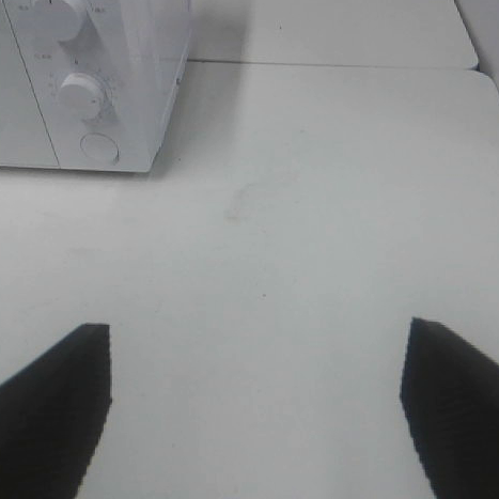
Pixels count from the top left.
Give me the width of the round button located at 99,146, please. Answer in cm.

That'd be about 3.5 centimeters.

